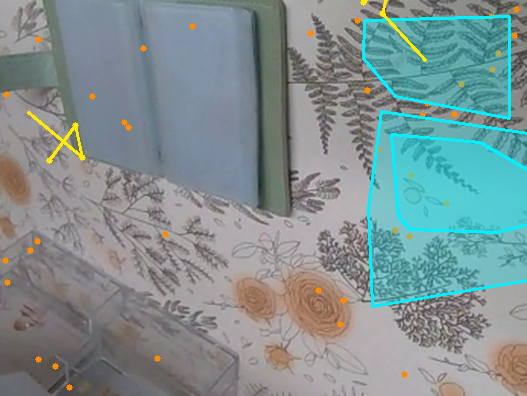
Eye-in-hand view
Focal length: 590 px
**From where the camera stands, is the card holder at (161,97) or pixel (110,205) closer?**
the card holder at (161,97)

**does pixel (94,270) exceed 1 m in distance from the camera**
no

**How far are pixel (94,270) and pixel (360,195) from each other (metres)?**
0.234 m

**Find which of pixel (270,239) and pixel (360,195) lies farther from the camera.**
pixel (270,239)

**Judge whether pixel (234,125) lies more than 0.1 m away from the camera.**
yes

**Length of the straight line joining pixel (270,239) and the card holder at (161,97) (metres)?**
0.091 m

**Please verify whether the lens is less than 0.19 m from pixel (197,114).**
no

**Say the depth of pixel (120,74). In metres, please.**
0.313 m

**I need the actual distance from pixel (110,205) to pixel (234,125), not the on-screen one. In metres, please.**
0.141 m

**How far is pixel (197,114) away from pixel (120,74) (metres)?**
0.055 m

